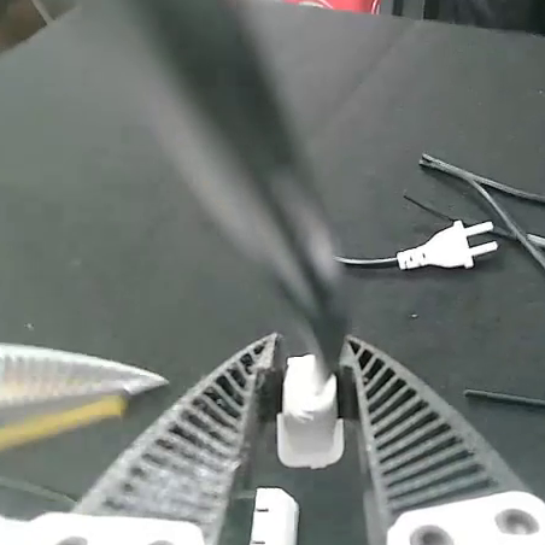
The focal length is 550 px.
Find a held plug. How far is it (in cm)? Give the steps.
Location: (308, 412)
Opposite edges: (280, 413), (337, 409)
Size in the image = sqrt((337 - 280)^2 + (413 - 409)^2) = 57 px
Actual size ≈ 1.3 cm
Depth = focal length * actual size / size in the image = 550 * 1.3 / 57 = 12.5 cm
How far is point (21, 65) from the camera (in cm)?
55.8
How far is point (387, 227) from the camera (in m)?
0.324
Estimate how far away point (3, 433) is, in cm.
16.7
